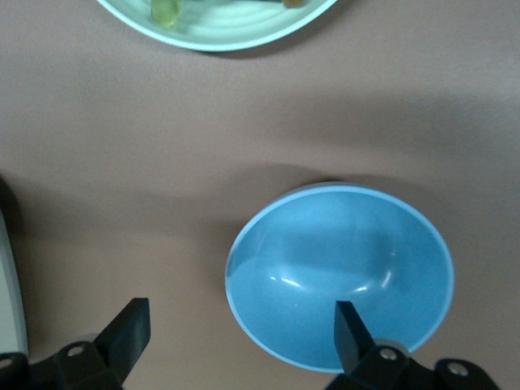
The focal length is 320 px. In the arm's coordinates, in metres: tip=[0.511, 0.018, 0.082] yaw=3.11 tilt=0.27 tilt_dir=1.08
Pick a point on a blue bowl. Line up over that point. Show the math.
Blue bowl: at (340, 272)
Spot straight below the gripper: (259, 254)
Error right in the picture ≈ 0.061 m
Error up in the picture ≈ -0.022 m
Picture right, in the arm's axes = (cos(yaw), sin(yaw)) = (cos(3.11), sin(3.11)) = (-1.000, 0.032)
Picture up, in the arm's axes = (-sin(yaw), cos(yaw)) = (-0.032, -1.000)
Move = error right · picture right + error up · picture up = 0.061 · (-1.000, 0.032) + (-0.022) · (-0.032, -1.000) = (-0.060, 0.024) m
Target = tip + move = (0.511, 0.018) + (-0.060, 0.024) = (0.451, 0.042) m
Distance to move = √((-0.060)² + 0.024²) = 0.065 m
Lined up already (within 0.02 m)? 0.065 ≥ 0.02, so no
